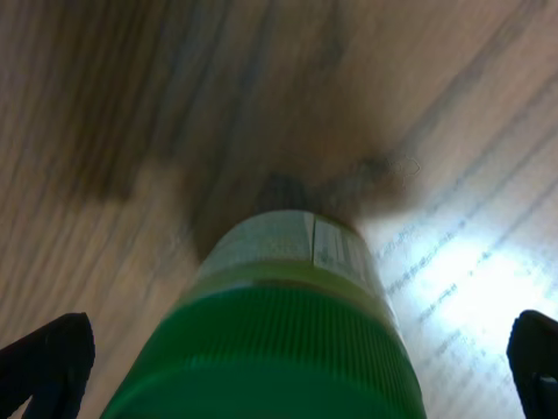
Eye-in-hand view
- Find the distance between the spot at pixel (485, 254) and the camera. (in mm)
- About 134 mm.
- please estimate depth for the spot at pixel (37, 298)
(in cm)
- About 16 cm.
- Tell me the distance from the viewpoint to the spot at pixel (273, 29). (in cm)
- About 12 cm.
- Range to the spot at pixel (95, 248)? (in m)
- About 0.15 m.
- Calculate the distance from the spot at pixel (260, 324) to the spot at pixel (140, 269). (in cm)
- About 10 cm.
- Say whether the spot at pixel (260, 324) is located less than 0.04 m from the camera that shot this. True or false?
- False.
